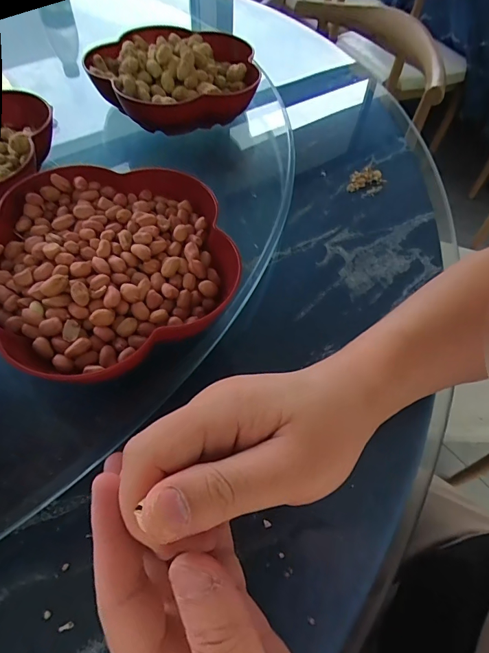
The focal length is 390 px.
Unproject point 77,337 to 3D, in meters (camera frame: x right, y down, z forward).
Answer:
(-0.105, 0.007, 0.247)

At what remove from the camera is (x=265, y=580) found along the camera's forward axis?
0.726 ft

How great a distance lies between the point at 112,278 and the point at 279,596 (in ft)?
0.711

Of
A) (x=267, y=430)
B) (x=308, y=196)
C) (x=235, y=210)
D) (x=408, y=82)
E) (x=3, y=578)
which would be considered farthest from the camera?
(x=408, y=82)

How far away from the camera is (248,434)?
0.166 metres

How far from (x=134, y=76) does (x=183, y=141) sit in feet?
0.275

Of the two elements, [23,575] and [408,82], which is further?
[408,82]

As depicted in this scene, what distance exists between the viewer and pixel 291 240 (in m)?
0.382

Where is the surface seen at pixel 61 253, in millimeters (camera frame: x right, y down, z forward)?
(-124, -50, 267)

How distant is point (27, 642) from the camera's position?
202 mm

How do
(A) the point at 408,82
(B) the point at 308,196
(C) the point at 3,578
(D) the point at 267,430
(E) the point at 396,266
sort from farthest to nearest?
(A) the point at 408,82, (B) the point at 308,196, (E) the point at 396,266, (C) the point at 3,578, (D) the point at 267,430

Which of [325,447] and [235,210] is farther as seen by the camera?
[235,210]

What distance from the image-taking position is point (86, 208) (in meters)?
0.290

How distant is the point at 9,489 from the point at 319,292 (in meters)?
0.269

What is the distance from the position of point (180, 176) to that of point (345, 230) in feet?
0.584

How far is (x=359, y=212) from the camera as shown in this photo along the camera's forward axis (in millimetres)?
405

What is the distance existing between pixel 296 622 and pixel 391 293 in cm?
25.7

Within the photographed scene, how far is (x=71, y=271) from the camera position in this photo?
260 millimetres

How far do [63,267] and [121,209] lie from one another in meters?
0.065

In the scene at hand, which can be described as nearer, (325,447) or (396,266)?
(325,447)

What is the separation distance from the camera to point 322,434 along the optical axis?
168 millimetres

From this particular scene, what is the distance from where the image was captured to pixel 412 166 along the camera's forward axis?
0.475m

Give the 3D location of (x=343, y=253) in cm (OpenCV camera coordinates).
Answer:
(9.5, -7.0, 37.7)
